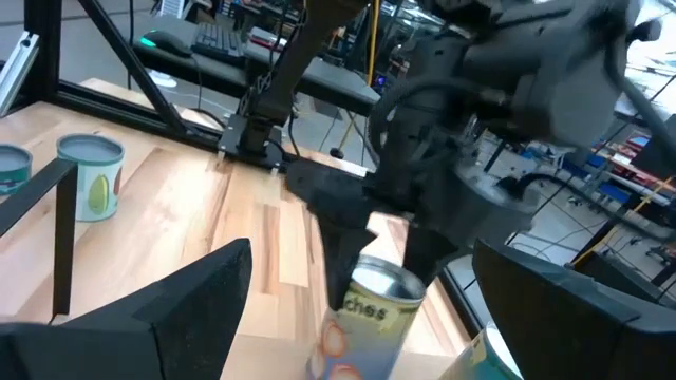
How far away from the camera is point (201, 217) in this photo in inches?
19.39

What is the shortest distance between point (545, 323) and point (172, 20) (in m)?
1.24

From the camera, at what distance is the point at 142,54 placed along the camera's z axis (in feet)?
2.82

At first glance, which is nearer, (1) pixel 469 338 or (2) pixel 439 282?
(1) pixel 469 338

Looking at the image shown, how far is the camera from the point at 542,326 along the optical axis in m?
0.08

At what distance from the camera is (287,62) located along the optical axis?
0.55 m

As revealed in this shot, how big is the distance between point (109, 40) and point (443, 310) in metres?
0.70

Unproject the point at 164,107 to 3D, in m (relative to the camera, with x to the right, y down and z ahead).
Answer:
(-0.316, -0.158, 0.628)

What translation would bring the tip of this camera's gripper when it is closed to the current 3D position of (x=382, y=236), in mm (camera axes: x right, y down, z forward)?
(80, 66, 546)

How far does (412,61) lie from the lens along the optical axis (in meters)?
0.24

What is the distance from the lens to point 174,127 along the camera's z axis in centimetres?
64.3

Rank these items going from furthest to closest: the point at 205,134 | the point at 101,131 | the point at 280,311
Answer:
the point at 205,134, the point at 101,131, the point at 280,311

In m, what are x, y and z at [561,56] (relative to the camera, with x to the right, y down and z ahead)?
(0.114, -0.069, 0.170)

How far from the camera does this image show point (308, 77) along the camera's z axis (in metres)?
1.00

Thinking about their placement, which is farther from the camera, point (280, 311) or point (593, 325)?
point (280, 311)

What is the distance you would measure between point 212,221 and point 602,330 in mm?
491

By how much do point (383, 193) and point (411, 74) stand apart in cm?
8.7

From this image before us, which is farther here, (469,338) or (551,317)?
(469,338)

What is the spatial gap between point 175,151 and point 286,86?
0.768 ft

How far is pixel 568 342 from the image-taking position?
0.07 metres

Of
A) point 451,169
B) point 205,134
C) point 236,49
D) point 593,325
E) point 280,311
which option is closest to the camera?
point 593,325

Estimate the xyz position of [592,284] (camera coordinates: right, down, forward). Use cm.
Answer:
(5.5, 2.0, 7.3)

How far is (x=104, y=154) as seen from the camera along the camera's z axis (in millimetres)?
392

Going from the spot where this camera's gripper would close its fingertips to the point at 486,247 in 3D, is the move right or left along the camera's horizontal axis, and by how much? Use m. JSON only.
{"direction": "right", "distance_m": 0.034}

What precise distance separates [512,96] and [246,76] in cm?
89.6

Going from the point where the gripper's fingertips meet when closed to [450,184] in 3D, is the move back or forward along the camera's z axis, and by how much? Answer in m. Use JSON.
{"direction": "forward", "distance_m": 0.111}

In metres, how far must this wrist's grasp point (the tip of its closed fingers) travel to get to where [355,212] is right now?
0.12
